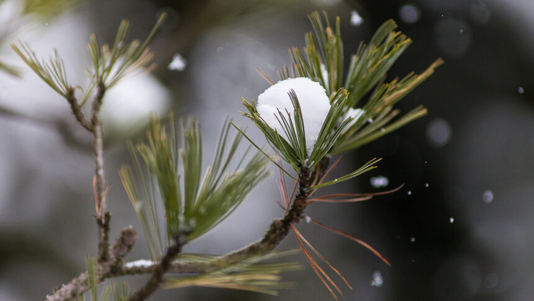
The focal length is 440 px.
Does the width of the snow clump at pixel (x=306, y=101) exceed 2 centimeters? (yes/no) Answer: Yes.
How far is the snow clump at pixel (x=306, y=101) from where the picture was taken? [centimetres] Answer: 24.5 centimeters.
